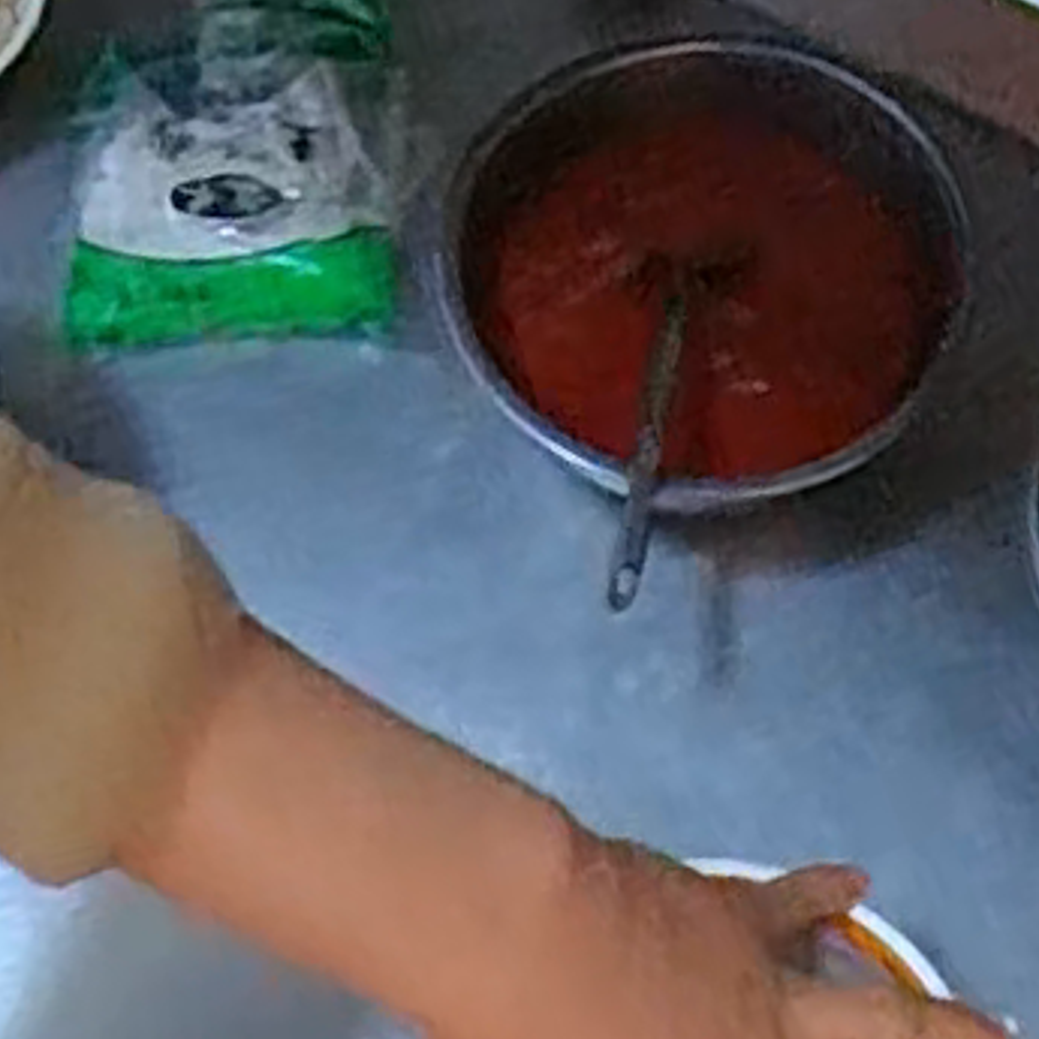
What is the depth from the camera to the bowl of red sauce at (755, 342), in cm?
67.8
